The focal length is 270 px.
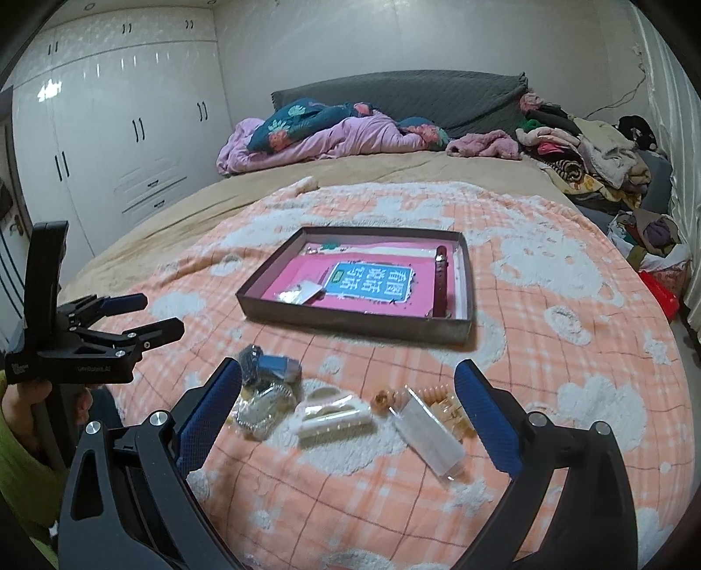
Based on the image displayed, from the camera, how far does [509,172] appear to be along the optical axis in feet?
2.960

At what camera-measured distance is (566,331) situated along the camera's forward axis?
256mm

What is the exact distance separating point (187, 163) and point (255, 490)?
2.772 metres

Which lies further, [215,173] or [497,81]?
[215,173]

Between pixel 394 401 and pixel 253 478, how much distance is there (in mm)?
151

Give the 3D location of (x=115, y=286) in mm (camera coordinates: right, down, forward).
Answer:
(-639, -6, 536)

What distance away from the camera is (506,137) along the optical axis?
1.207 m

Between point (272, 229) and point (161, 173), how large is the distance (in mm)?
2131

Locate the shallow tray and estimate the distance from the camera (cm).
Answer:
(350, 319), 30.4 cm

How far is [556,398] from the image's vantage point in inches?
7.60

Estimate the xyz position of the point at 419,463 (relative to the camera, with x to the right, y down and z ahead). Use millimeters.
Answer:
(61, 150, 189)

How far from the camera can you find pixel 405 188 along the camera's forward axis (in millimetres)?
752

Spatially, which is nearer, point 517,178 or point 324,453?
point 324,453

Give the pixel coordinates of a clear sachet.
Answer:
(431, 436)

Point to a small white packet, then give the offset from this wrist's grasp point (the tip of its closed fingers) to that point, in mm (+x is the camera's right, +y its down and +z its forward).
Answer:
[302, 293], offset (-66, -29, 249)

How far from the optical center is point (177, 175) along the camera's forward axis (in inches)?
79.12

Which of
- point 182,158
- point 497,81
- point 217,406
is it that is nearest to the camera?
point 217,406

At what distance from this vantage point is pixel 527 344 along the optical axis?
0.255m

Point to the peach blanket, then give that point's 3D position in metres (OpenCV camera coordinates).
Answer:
[548,272], at (0.335, -0.027, 0.358)

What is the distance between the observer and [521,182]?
2.590 ft

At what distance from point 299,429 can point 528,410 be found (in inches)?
8.51

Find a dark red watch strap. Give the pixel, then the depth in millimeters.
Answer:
(440, 280), 301 millimeters

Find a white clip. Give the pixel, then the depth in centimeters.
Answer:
[329,415], 22.0 centimeters
